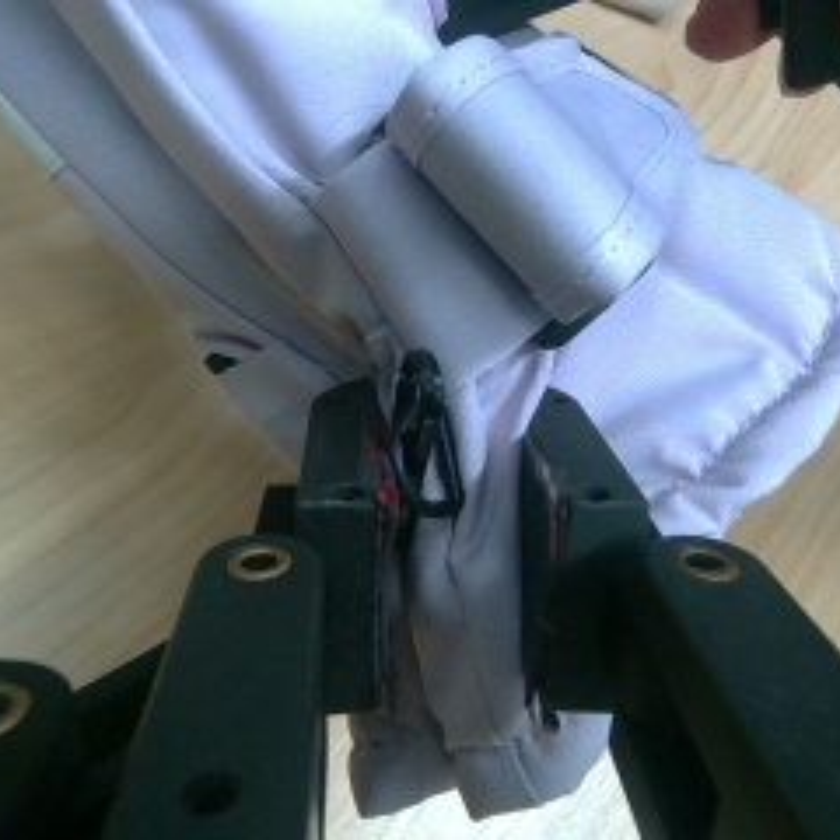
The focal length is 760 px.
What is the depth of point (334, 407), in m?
0.094
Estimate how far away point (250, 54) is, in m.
0.088
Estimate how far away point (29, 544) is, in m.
0.181
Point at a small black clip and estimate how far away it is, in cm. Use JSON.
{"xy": [421, 418], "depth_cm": 8.6}
